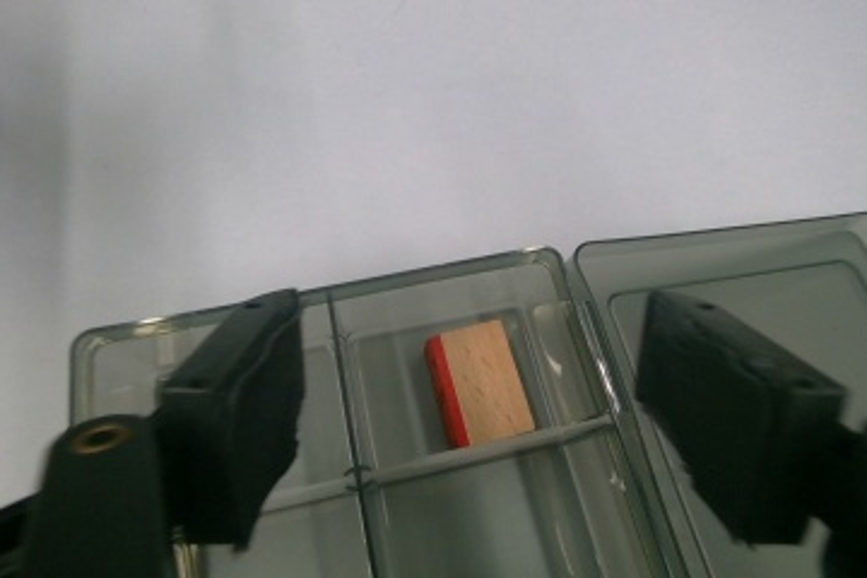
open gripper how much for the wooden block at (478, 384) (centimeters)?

Something like 2.5 centimeters.

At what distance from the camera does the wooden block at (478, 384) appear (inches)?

About 6.1 inches.

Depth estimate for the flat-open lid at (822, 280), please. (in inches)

Roughly 7.3 inches.

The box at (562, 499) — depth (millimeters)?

159 millimeters, roughly.

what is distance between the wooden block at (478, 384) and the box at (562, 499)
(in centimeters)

Close to 4.5 centimeters.

